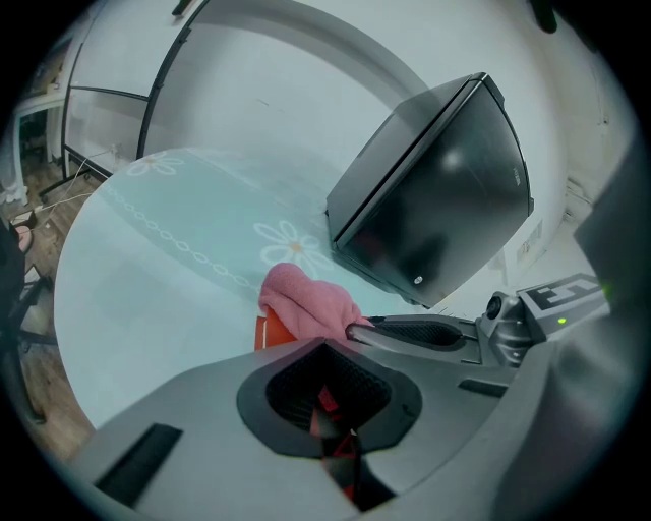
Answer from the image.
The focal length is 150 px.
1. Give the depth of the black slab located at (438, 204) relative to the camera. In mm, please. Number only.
225
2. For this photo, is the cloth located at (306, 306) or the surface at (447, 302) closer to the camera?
cloth located at (306, 306)
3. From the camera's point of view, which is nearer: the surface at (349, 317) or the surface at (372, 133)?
surface at (349, 317)
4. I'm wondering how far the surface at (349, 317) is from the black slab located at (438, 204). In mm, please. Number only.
253
